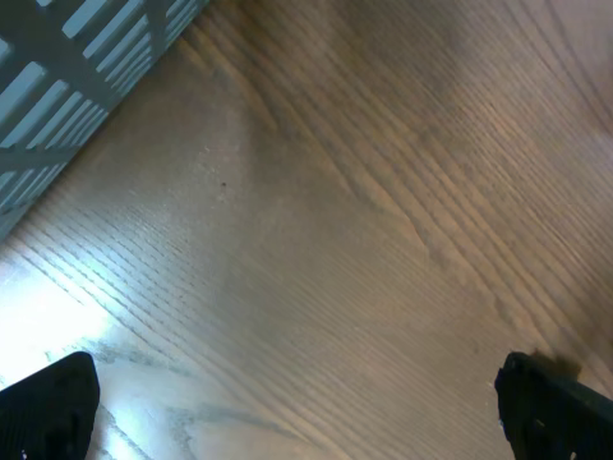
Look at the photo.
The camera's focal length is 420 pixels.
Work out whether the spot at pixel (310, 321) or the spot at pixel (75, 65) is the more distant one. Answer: The spot at pixel (310, 321)
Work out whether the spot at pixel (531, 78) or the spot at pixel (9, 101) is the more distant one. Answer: The spot at pixel (531, 78)
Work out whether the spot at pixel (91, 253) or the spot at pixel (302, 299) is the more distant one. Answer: The spot at pixel (302, 299)
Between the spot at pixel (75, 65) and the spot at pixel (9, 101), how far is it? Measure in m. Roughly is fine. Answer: 0.03 metres
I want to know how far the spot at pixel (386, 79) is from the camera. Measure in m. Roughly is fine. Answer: 0.32 metres
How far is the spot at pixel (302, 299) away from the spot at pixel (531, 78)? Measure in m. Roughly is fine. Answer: 0.27 metres
